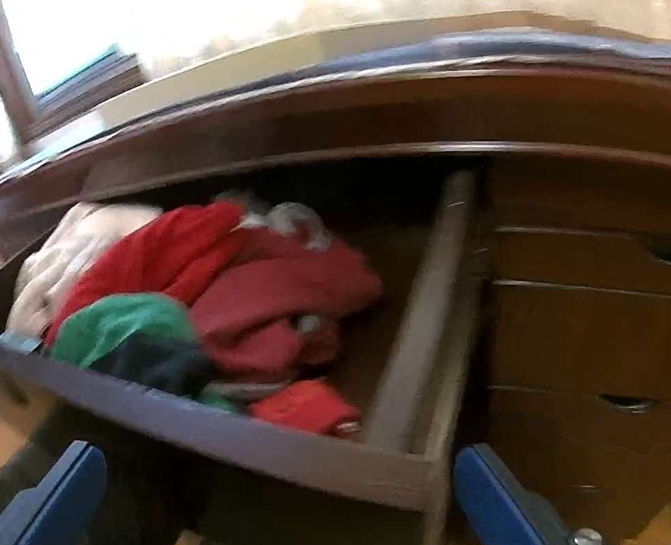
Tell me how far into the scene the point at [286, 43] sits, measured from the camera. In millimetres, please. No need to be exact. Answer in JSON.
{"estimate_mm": 241}
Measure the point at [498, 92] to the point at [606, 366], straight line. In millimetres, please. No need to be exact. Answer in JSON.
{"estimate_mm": 215}
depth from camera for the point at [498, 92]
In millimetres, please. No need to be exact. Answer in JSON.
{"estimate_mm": 189}
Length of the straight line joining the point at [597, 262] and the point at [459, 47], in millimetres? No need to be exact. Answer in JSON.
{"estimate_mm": 153}
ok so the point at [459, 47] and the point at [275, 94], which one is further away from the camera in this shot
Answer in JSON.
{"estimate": "point at [275, 94]"}
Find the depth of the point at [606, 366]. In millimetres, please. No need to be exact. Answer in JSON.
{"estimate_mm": 271}
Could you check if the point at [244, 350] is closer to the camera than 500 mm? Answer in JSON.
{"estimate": true}
